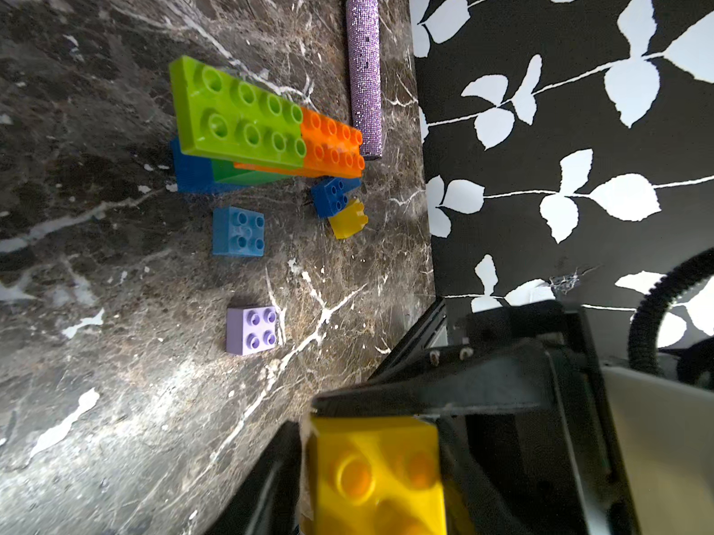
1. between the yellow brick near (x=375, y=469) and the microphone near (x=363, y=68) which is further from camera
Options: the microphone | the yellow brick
the microphone
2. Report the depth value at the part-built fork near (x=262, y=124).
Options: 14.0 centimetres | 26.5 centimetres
14.0 centimetres
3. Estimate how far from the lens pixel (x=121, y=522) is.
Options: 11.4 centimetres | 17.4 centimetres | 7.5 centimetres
17.4 centimetres
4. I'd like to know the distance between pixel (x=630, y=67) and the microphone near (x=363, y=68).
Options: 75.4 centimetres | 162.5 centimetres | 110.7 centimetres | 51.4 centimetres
51.4 centimetres
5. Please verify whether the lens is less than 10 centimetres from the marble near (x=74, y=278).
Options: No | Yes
No
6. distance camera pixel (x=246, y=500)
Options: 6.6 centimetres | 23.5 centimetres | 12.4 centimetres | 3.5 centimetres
6.6 centimetres
